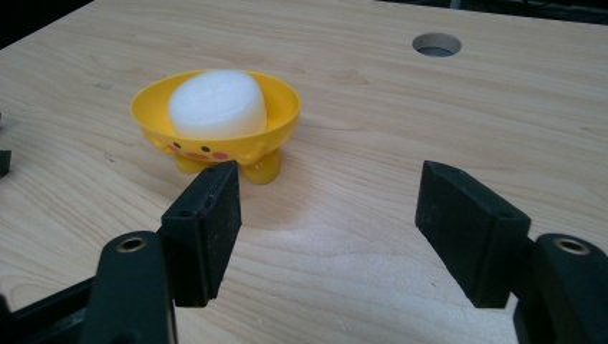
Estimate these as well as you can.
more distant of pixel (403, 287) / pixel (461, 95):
pixel (461, 95)
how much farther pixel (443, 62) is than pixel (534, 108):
2 inches
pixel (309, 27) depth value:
15 inches
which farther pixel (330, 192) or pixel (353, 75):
pixel (353, 75)
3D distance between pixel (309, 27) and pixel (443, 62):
7 inches
